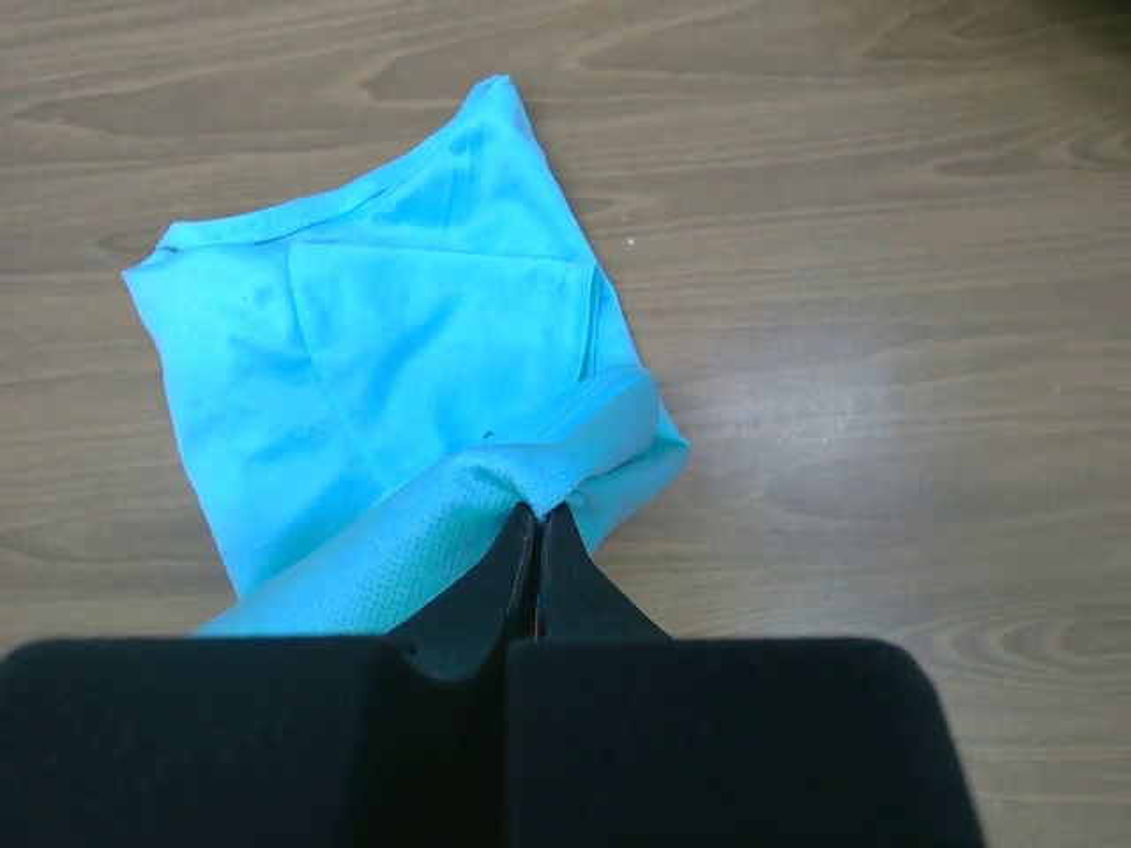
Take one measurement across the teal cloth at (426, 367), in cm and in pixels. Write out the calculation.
Physical size ≈ 21.3 cm
Endpoints: (189, 477), (609, 283)
Size in pixels = √((609 - 189)² + (477 - 283)²) = 463 px
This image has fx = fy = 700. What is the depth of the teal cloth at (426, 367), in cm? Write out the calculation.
Depth = focal length × physical size / size in pixels = 700 × 21.3 / 463 = 32.2 cm
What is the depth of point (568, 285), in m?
0.312
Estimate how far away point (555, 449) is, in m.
0.153
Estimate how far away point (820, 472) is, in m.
0.306
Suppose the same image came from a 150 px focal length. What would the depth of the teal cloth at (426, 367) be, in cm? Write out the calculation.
Depth = focal length × physical size / size in pixels = 150 × 21.3 / 463 = 6.9 cm
